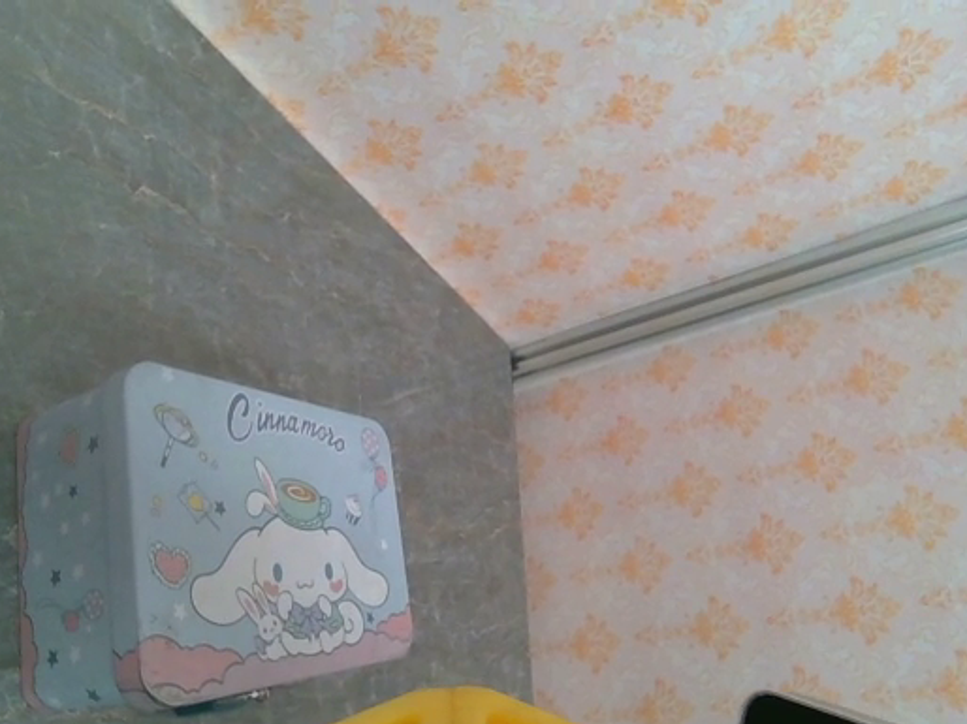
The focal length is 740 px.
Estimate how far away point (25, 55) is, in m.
0.359
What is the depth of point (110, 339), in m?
0.363
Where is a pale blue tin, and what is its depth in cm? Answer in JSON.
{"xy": [217, 535], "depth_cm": 29.3}
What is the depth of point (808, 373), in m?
0.735
